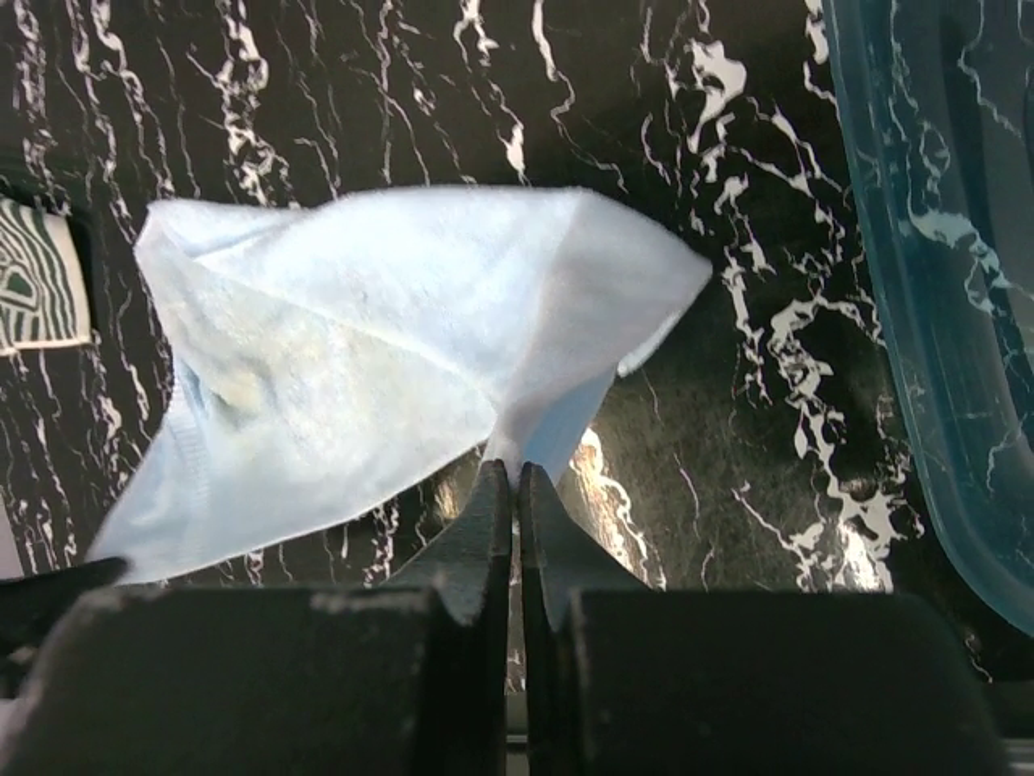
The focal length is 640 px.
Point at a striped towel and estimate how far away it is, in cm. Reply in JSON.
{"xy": [44, 311], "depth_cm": 62.5}
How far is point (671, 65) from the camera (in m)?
0.35
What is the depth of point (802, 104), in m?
0.33
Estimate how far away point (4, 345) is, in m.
0.66
